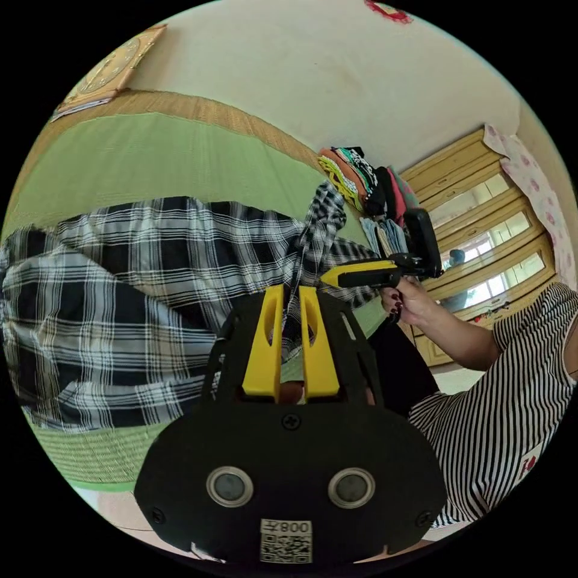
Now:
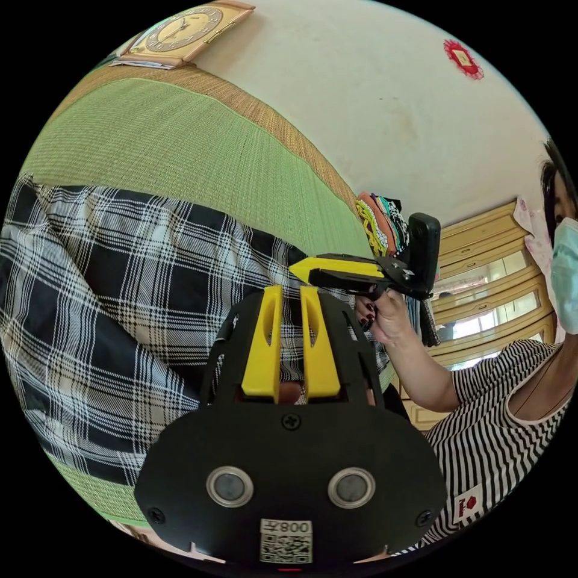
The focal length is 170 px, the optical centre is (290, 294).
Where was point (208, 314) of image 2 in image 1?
[192, 268]
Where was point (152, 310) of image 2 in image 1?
[152, 273]
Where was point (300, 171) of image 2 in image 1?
[250, 147]
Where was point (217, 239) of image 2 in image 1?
[186, 215]
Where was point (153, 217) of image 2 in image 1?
[139, 215]
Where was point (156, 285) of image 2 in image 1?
[151, 256]
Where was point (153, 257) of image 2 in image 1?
[145, 240]
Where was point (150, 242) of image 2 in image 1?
[140, 232]
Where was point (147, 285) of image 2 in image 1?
[145, 258]
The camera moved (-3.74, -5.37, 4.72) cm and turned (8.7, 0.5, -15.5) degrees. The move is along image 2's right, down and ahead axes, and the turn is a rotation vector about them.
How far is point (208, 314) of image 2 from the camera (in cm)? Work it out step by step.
In image 1: (192, 268)
Lens distortion: too large to triangulate
Depth by eye: about 14.1 cm
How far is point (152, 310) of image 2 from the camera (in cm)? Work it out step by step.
In image 1: (152, 273)
Lens distortion: too large to triangulate
Depth by eye: about 10.5 cm
